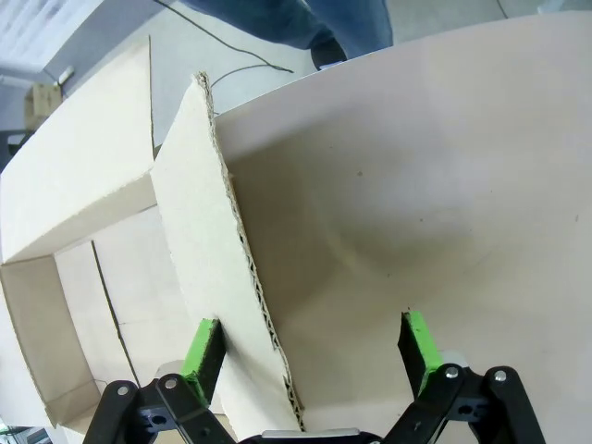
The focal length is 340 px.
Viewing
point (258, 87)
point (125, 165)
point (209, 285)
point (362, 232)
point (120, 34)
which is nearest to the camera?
point (209, 285)

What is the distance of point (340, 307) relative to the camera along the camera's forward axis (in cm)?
28.2

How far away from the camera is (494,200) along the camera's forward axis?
23.2 centimetres

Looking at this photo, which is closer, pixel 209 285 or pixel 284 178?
pixel 209 285

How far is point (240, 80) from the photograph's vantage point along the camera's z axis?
126.9 centimetres

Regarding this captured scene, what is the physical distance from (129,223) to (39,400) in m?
0.306

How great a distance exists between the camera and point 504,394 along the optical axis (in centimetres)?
7.9

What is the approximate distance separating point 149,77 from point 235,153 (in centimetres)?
10.8

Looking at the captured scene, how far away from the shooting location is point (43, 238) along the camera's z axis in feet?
0.948

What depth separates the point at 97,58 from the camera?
5.128ft

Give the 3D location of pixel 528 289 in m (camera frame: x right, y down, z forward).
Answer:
(0.191, 0.049, 0.228)

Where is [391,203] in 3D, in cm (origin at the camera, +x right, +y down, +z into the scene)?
(7.5, -2.2, 26.0)

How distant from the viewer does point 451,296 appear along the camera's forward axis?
25.0 centimetres

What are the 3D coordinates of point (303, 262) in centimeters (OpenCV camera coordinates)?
(0.5, 2.8, 28.9)

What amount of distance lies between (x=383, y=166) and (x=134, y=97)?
0.674ft

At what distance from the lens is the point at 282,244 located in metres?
0.294

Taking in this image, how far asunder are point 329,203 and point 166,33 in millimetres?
1607

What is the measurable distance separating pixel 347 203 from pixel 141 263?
0.238 meters

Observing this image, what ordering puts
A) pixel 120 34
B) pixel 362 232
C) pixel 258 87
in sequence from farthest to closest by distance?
pixel 120 34, pixel 258 87, pixel 362 232

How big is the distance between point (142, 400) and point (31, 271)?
0.440m

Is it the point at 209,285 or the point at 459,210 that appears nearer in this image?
the point at 209,285

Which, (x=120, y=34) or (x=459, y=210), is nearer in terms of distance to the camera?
(x=459, y=210)

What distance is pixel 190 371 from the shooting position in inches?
4.19
